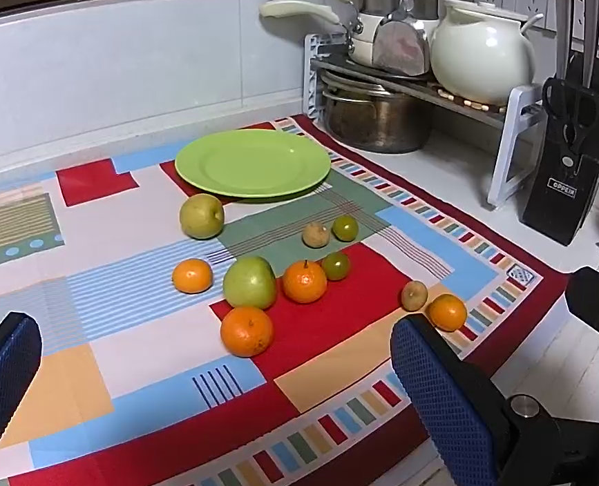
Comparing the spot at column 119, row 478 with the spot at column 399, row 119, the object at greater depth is the spot at column 399, row 119.
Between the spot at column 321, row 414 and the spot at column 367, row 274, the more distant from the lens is the spot at column 367, row 274.
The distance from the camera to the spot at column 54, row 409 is 26.5cm.
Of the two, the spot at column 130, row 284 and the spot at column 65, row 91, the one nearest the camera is the spot at column 130, row 284.
